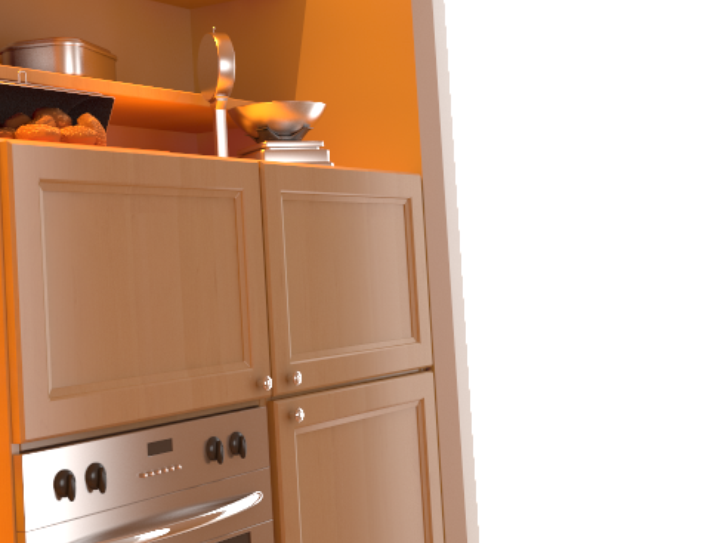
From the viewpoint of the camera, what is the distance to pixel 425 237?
9.21ft

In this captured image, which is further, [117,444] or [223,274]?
[223,274]

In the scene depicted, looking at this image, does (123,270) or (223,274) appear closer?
(123,270)

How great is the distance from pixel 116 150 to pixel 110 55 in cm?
65

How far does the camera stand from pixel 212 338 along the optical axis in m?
2.16

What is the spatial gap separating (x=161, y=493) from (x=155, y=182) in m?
0.48

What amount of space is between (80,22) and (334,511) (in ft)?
3.84

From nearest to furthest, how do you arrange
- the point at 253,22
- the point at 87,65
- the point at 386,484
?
the point at 87,65 < the point at 386,484 < the point at 253,22

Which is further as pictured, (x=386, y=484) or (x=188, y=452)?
(x=386, y=484)

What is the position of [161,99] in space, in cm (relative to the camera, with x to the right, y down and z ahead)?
(-39, -33, 253)

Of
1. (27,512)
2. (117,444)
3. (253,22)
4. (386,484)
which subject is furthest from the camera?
(253,22)

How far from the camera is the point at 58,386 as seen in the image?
1.85 m

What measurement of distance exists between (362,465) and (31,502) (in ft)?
2.90

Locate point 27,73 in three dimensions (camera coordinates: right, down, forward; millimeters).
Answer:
(-572, -339, 2227)

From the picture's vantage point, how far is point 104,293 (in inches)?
76.4

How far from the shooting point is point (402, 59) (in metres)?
2.82

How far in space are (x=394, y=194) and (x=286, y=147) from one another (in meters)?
0.28

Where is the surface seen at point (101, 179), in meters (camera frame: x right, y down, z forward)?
(-0.39, -0.14, 1.93)

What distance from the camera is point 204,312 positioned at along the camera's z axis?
215cm

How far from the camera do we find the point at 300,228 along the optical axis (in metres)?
2.41

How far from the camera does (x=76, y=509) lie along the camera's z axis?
186 cm

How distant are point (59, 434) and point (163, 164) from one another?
46 centimetres

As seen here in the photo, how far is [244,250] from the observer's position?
2239 millimetres
